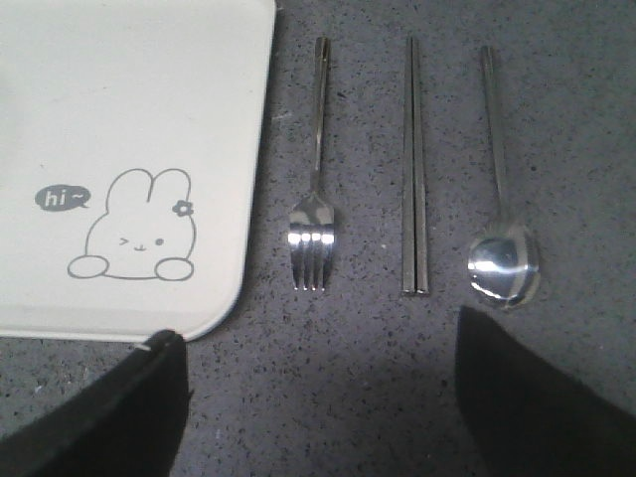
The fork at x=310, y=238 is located 156 millimetres from the end effector's fingertips.
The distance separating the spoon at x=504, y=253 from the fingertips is 177 millimetres.
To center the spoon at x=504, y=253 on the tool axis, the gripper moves 97 millimetres to the right and 35 millimetres down.
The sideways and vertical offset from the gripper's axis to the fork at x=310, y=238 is 7 millimetres to the left and 30 millimetres down.
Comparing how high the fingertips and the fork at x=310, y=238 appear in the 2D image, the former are lower.
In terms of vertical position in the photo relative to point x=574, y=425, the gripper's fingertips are further up.
